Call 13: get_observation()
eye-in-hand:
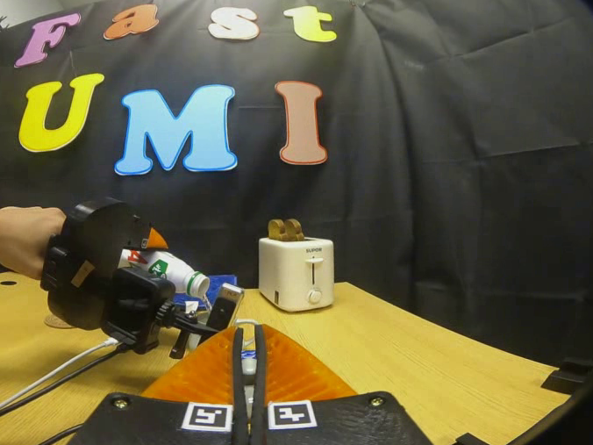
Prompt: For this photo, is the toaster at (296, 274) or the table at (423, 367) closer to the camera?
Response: table

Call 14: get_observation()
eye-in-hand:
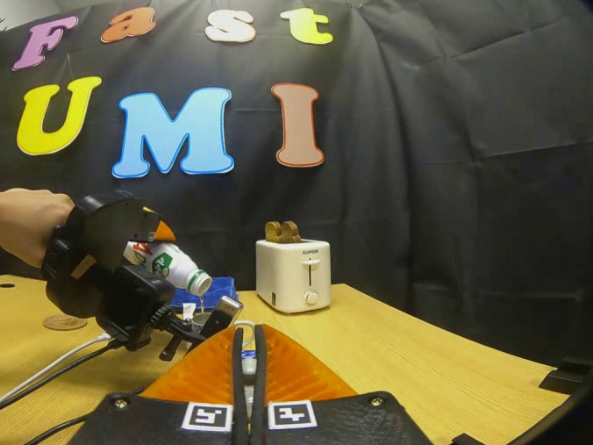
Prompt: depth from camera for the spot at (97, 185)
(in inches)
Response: 25.4

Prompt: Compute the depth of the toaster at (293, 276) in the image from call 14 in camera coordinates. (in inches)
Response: 21.4

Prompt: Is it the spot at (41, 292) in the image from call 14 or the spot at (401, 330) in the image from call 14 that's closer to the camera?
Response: spot at (401, 330) in the image from call 14

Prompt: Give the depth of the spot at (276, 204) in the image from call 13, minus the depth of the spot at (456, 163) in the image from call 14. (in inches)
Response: 7.2

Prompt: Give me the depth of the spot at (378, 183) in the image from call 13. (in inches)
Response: 31.4

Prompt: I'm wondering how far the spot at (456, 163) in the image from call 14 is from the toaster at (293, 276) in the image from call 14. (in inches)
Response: 19.9

